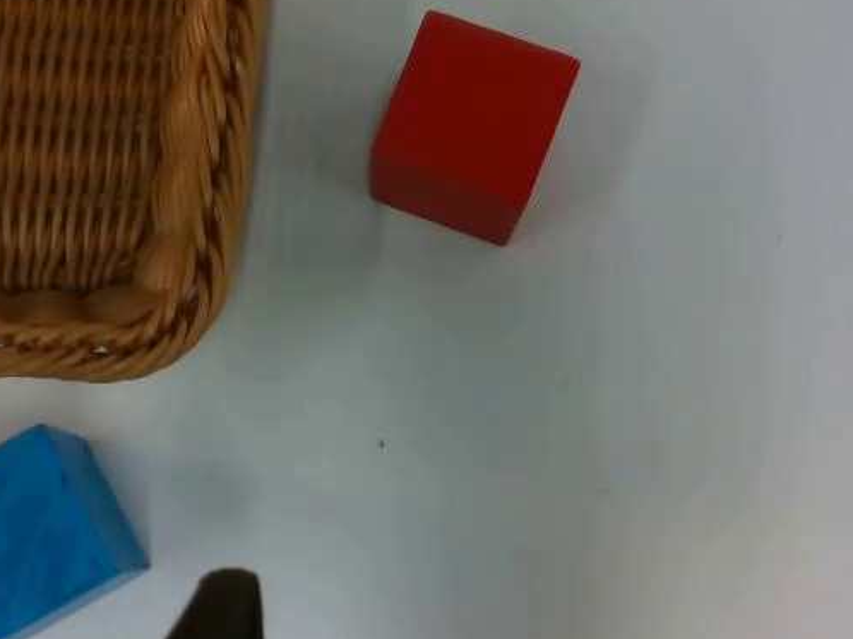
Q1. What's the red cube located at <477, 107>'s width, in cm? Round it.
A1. 5 centimetres

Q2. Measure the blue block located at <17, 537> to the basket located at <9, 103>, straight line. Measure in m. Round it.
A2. 0.15 metres

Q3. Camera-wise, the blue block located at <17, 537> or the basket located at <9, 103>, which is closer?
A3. The blue block

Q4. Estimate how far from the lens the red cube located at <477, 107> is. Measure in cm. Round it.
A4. 31 centimetres

